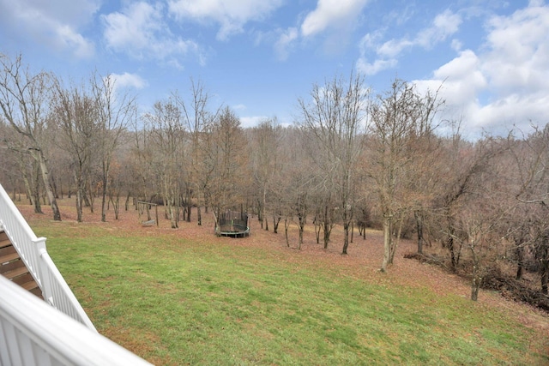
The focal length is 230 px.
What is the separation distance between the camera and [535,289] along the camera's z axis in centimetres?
1082

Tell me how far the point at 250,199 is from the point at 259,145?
6.09m

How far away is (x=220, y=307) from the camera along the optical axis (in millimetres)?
5695

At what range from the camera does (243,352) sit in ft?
14.1

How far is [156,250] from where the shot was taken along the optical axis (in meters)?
10.1

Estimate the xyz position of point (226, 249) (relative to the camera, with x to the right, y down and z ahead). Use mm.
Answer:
(-2745, 3741, 12773)

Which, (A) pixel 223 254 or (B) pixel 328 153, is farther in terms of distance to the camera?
(B) pixel 328 153

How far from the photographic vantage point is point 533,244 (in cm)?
1012

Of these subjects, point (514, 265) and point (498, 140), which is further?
point (498, 140)

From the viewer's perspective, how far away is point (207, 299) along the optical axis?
5.96 m

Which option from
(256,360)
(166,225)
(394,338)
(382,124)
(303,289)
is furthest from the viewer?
(166,225)

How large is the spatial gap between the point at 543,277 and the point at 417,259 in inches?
220

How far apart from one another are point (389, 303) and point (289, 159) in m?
20.0

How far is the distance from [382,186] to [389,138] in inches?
93.5

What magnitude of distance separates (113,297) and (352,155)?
1333 cm

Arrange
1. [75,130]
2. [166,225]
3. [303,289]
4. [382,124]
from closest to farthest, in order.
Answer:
[303,289]
[382,124]
[75,130]
[166,225]

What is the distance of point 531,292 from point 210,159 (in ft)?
62.5

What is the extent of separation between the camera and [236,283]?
24.2ft

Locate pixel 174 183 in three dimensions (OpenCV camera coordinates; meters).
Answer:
(-9.53, 0.08, 21.52)

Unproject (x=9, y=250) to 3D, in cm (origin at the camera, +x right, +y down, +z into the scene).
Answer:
(-448, 114, 380)

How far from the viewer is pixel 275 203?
17562 millimetres

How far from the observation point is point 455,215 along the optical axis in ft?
43.4

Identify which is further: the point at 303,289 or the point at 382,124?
the point at 382,124
